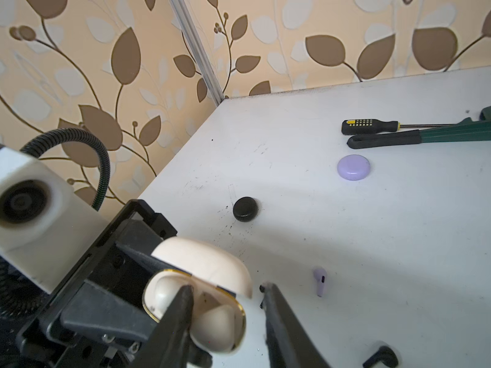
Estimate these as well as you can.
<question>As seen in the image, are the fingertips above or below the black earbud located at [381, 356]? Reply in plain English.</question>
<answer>In the image, the fingertips are above the black earbud located at [381, 356].</answer>
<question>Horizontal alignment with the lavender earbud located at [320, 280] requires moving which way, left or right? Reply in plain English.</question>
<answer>To grasp the lavender earbud located at [320, 280], the jaws have to slide right.</answer>
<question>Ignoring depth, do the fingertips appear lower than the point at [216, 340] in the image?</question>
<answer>No.</answer>
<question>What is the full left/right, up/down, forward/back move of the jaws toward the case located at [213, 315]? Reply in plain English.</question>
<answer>Relative to the jaws and in their own frame, the case located at [213, 315] is 0.5 centimeters left, 0.5 centimeters down and 0.5 centimeters back.</answer>
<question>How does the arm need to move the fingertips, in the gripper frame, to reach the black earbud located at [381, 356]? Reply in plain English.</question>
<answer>The displacement from the fingertips to the black earbud located at [381, 356] in the end-effector frame is 15.6 centimeters right, 15.6 centimeters down and 4.6 centimeters forward.</answer>
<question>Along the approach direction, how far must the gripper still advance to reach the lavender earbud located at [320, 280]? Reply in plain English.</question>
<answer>To be level with the lavender earbud located at [320, 280], the gripper must still advance 12.5 centimeters.</answer>
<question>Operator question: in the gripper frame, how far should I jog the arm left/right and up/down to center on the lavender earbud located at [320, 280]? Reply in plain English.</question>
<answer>To line the gripper up with the lavender earbud located at [320, 280] in its own frame, it should move 12.5 centimeters right and 14.9 centimeters down.</answer>
